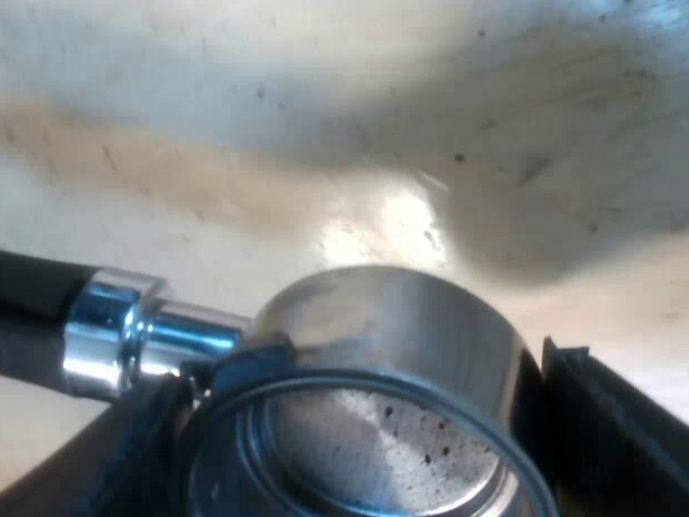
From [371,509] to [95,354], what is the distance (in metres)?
0.06

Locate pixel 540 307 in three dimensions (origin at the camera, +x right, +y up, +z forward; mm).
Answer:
(50, -13, 175)

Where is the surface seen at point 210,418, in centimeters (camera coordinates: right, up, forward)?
(-1.9, -2.3, 9.8)

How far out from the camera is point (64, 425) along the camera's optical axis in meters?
0.27

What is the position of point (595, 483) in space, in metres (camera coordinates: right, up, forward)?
(0.034, -0.031, 0.093)

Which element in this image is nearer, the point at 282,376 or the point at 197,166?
the point at 282,376

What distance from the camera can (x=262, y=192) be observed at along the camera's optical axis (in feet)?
0.63

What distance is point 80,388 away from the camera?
129mm

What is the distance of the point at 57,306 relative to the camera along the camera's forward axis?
0.414 feet

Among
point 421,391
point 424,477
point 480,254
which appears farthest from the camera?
point 480,254

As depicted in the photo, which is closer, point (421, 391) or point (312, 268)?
point (421, 391)

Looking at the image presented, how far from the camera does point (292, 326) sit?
0.10m

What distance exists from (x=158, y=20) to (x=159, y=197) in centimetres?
5.1

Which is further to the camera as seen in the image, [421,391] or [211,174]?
[211,174]

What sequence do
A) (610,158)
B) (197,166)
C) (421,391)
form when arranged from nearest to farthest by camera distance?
(421,391) → (610,158) → (197,166)

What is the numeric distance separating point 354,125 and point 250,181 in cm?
3.6

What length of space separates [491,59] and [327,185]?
54 millimetres

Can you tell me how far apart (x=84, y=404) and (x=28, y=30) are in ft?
0.44

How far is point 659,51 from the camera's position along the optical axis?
0.14 m

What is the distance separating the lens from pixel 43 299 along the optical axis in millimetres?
127

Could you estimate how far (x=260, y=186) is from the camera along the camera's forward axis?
0.629ft

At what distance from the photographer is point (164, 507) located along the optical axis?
10.1 centimetres
